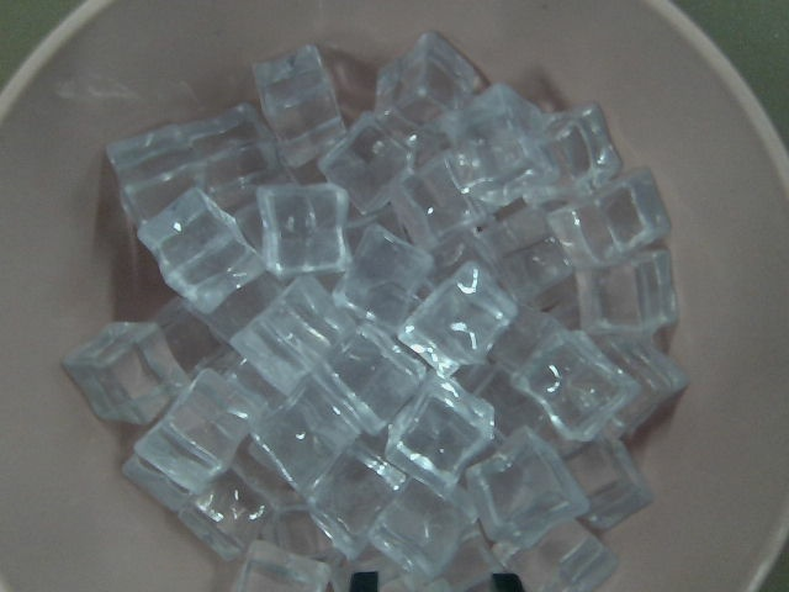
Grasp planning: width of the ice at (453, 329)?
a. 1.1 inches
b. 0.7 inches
a. 1.1 inches
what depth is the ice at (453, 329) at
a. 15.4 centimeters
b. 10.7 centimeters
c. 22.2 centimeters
a. 15.4 centimeters
